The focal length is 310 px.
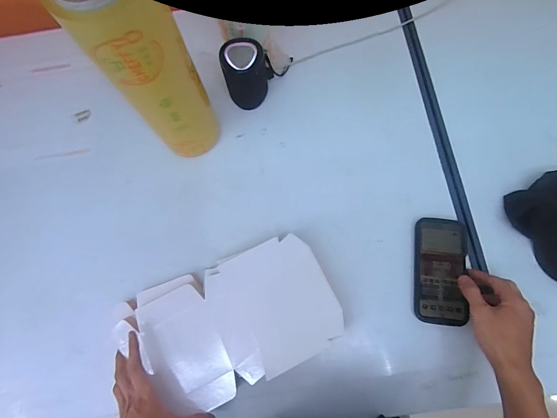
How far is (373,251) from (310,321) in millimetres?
158

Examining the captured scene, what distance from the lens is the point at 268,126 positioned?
597mm

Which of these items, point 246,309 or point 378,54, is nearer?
point 246,309

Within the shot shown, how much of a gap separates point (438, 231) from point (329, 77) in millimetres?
357

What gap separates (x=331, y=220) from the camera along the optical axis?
54.6cm

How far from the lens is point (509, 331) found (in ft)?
1.29

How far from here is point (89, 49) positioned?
330 millimetres

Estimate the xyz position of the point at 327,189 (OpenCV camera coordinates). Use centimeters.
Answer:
(8.8, -3.5, 56.3)

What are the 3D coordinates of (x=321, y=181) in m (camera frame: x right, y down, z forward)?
(0.078, -0.051, 0.568)

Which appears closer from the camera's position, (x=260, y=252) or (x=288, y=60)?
(x=260, y=252)

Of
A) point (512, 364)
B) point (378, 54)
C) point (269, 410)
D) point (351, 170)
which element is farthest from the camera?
point (378, 54)

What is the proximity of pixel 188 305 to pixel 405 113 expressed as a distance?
1.706ft

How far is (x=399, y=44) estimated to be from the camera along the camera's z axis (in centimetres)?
62.8

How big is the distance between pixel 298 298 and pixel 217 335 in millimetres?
134

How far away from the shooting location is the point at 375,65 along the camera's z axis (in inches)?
24.52

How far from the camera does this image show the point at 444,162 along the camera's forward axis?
56.2 cm

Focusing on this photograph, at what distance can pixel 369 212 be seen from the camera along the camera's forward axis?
21.44 inches

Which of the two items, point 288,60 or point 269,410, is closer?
point 269,410

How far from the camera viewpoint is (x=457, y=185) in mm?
548

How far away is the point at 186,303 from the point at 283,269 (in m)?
0.16

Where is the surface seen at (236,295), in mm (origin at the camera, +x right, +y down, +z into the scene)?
(-64, 134, 482)

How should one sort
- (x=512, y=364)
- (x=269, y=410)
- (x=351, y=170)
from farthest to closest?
(x=351, y=170) → (x=269, y=410) → (x=512, y=364)

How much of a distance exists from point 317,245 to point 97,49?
1.315ft
